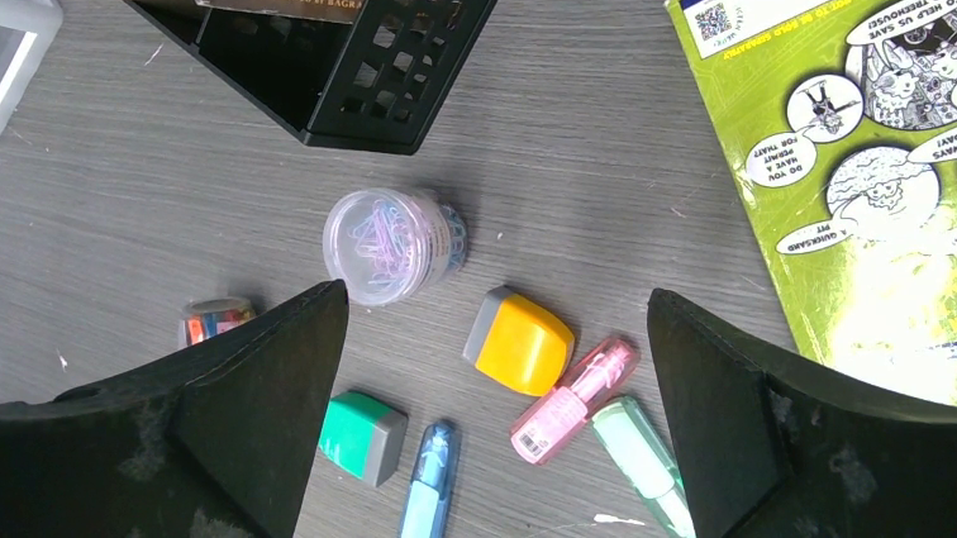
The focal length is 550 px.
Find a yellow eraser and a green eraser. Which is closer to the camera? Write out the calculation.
Yellow eraser: at (518, 348), depth ~ 28.1 cm
Green eraser: at (361, 439), depth ~ 32.9 cm
Compare the depths: 28.1 < 32.9
Answer: yellow eraser
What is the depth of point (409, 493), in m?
0.33
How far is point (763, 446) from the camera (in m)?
0.08
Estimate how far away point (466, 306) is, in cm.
31.8
